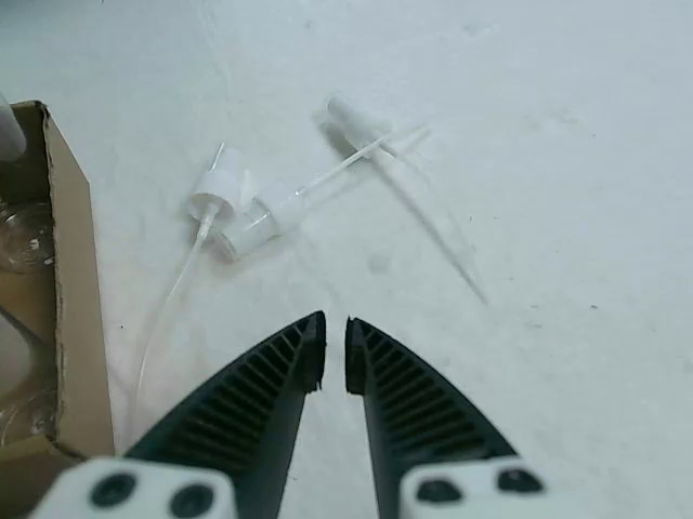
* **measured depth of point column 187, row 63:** 32.8 centimeters
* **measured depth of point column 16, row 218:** 24.6 centimeters
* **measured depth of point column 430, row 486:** 7.4 centimeters
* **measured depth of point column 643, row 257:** 25.4 centimeters
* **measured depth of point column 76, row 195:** 23.0 centimeters
